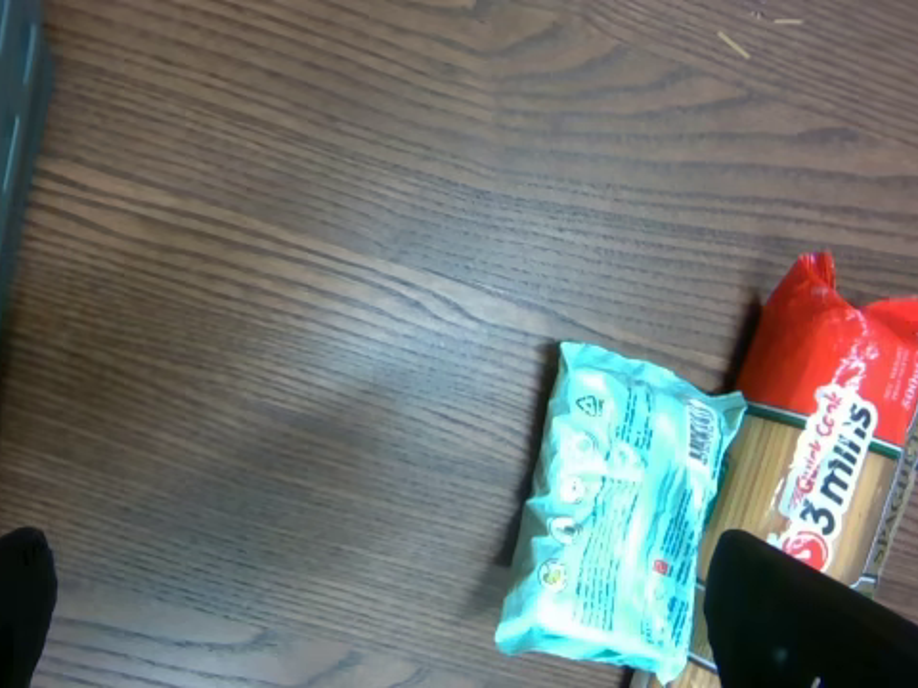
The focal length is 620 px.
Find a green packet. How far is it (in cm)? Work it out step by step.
Position in the image: (639, 432)
Edge pixels: (533, 496), (701, 533)
Apparent size = √((701 - 533)² + (533 - 496)²) = 172 px
True size ≈ 6.8 cm
Depth = focal length × true size / apparent size = 620 × 6.8 / 172 = 24.5 cm
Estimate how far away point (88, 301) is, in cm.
25.4
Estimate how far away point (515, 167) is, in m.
0.270
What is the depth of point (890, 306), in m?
0.269
